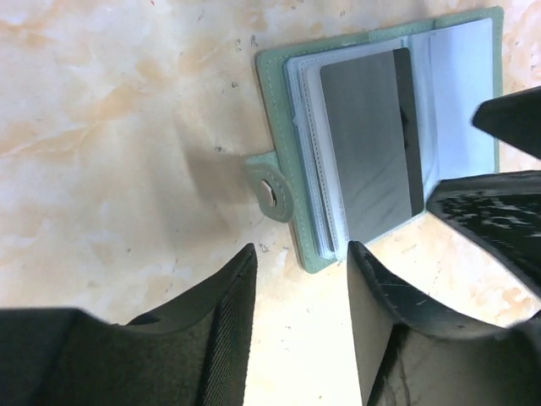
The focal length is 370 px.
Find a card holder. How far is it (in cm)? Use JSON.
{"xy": [286, 182], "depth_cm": 14.5}
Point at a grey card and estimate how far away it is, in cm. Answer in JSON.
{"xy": [359, 85], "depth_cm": 16.3}
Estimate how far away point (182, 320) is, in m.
0.074
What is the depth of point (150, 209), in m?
0.138
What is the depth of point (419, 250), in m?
0.228
